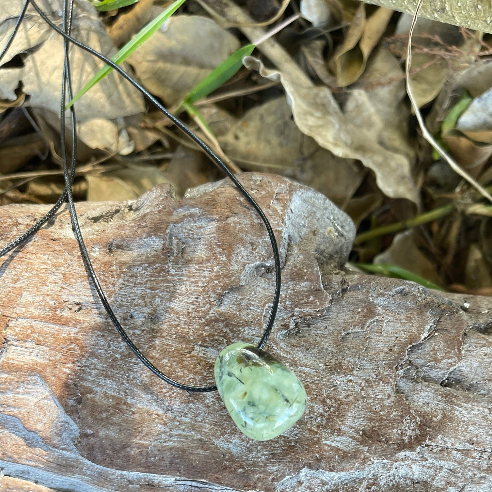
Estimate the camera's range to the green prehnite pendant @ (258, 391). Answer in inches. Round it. Around 5 inches
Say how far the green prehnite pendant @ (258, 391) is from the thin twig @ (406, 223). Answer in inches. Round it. Around 3 inches
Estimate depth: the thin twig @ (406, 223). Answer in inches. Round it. Around 7 inches
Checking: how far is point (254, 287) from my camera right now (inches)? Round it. Around 5 inches
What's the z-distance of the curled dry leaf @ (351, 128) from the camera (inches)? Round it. Around 7 inches
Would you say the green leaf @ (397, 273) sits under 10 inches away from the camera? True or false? True
